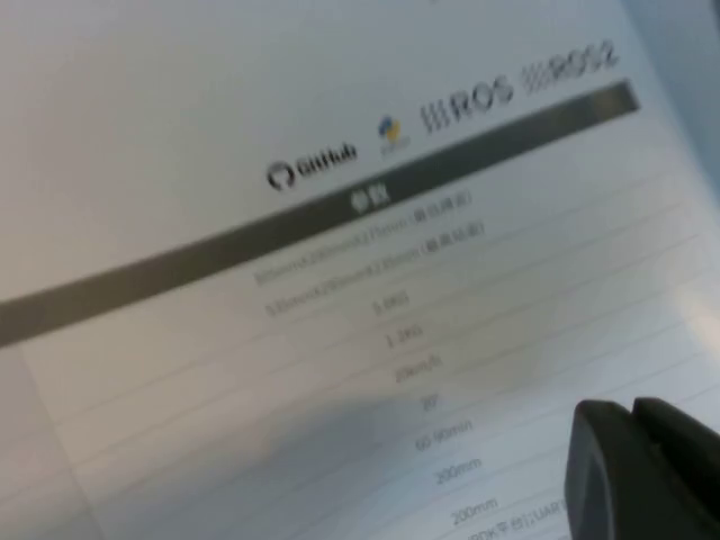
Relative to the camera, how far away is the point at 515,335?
0.168 metres

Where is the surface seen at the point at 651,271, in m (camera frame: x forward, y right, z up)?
(0.168, 0.072, 0.002)

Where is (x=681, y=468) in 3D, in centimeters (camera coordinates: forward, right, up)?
(9.0, 4.3, -2.5)

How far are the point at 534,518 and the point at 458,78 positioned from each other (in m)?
0.111

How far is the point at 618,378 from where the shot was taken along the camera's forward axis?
0.166 metres

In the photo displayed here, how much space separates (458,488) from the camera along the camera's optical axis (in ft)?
0.549

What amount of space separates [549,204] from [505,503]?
0.244ft

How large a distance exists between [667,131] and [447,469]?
10.0 cm

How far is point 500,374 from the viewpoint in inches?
6.60

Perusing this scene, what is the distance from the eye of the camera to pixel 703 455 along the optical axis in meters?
0.090

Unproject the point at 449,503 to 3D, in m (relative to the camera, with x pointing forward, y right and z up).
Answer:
(0.167, 0.023, -0.055)

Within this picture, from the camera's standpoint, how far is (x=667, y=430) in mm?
97

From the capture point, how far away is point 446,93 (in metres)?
0.172

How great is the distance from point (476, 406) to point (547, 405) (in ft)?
0.056

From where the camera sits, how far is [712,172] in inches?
6.67

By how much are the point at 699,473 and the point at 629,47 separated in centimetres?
12.2

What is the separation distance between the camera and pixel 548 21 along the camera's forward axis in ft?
0.578
